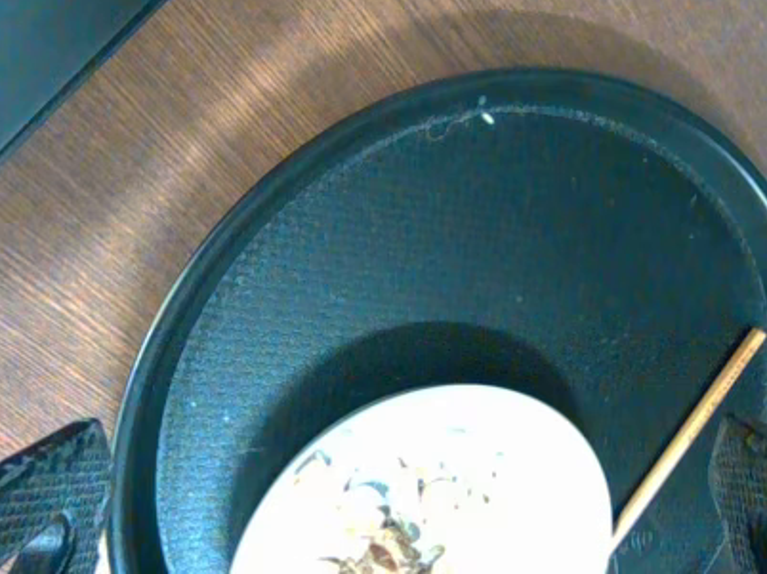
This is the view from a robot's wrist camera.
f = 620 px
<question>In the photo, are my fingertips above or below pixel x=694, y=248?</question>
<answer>Below.</answer>
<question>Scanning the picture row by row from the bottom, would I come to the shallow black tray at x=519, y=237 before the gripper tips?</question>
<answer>No.</answer>
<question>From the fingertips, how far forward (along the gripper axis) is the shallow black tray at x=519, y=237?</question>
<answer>7.5 inches.</answer>
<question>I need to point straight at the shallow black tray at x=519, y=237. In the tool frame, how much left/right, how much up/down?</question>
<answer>1.9 inches to the right, then 2.3 inches down.</answer>
